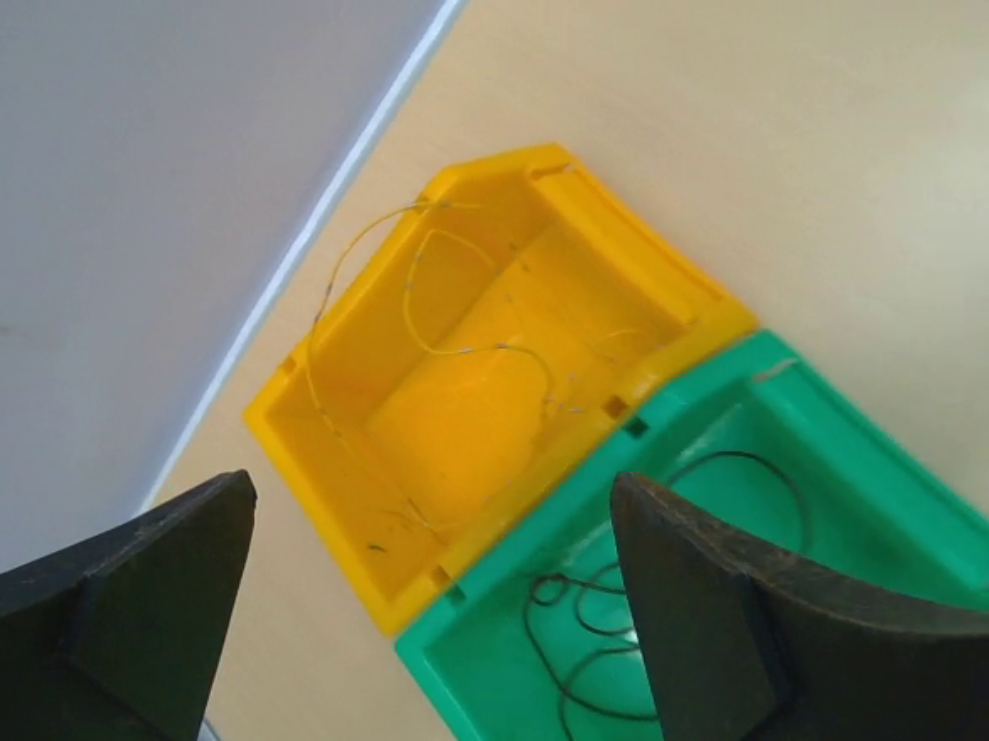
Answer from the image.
To reach the yellow bin located at (327, 506), the hand has to go left.
In the gripper's forward direction, the gap from the tips to the yellow bin located at (327, 506) measures 58 millimeters.
